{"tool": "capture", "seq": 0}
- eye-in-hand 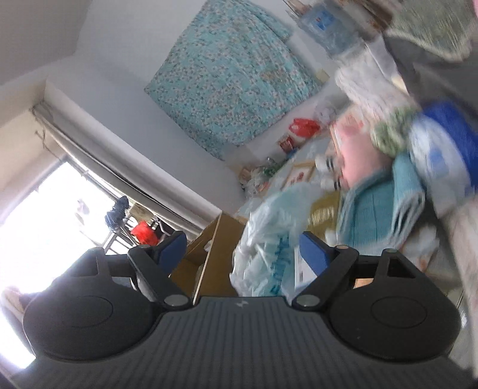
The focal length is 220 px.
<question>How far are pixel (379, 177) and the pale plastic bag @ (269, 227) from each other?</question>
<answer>Approx. 19.8 cm</answer>
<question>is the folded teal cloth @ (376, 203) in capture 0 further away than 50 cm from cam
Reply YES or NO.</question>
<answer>NO</answer>
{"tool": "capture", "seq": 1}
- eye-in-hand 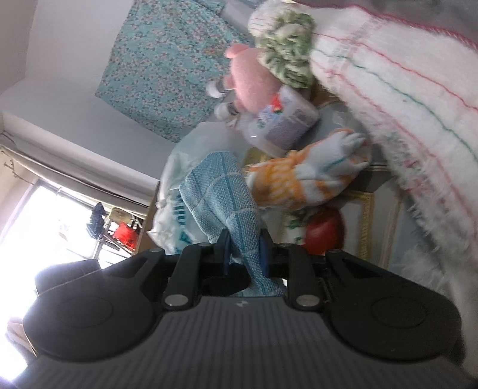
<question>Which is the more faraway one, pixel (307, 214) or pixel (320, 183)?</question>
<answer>Pixel (307, 214)</answer>
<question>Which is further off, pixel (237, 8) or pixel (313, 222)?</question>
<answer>Pixel (237, 8)</answer>
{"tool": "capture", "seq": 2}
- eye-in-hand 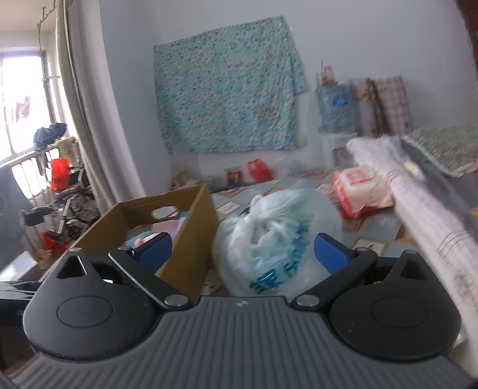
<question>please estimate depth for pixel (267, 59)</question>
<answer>Approx. 163.4 cm</answer>
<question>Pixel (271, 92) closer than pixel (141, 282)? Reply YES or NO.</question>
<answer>NO</answer>
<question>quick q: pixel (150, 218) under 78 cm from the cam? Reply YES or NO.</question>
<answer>YES</answer>
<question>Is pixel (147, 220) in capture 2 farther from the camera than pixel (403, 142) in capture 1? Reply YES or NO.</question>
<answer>YES</answer>
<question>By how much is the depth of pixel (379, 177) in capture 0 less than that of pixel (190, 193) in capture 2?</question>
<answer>28.0 cm</answer>
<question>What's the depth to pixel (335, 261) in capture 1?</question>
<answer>Approx. 7.8 cm</answer>
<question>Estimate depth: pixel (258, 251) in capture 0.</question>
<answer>Approx. 36.5 cm</answer>
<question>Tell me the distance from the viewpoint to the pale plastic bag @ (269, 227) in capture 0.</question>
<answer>Approx. 37.5 cm</answer>
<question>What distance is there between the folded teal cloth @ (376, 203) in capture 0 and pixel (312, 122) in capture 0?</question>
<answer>Approx. 163.5 cm</answer>
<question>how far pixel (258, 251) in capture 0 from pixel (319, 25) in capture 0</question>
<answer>Approx. 165.3 cm</answer>
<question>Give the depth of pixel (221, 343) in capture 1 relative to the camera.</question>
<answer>Approx. 4.3 cm</answer>
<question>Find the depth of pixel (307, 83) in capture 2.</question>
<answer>Approx. 167.1 cm</answer>
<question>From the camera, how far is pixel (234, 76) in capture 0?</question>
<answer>Approx. 164.8 cm</answer>
